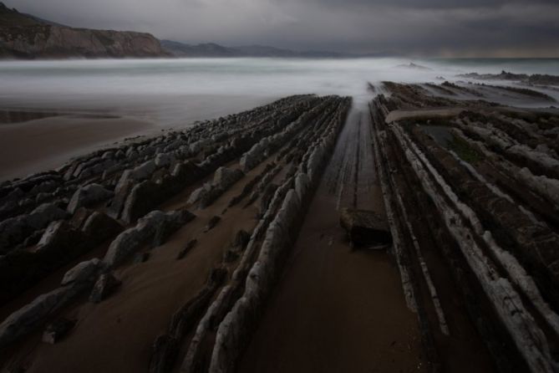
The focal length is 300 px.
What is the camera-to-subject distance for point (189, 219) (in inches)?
176

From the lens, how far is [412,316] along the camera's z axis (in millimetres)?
2734

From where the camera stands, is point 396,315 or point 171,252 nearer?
point 396,315

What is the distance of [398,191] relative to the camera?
16.4 feet

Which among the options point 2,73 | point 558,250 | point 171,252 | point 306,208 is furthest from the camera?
point 2,73

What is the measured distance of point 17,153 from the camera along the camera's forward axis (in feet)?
28.5

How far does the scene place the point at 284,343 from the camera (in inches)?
101

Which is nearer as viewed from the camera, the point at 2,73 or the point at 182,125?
the point at 182,125

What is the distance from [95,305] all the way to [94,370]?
0.73 m

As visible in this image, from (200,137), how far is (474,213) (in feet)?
26.1

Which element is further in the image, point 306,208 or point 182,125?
point 182,125

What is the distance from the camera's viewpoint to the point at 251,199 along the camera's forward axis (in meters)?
5.08

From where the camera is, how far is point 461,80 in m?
40.0

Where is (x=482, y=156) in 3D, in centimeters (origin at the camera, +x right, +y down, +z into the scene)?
(440, -64, 643)

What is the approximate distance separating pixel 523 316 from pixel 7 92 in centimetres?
3657

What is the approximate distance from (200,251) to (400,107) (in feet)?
41.8

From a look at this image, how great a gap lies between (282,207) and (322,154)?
3.56 metres

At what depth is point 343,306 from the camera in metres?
2.99

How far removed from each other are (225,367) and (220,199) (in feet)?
11.0

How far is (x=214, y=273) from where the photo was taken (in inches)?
125

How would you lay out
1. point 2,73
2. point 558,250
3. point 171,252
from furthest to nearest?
point 2,73
point 171,252
point 558,250

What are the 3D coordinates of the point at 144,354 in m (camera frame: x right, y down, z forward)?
(-1.08, 1.35, 2.39)

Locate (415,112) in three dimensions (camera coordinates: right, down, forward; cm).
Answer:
(495, -269, 1078)
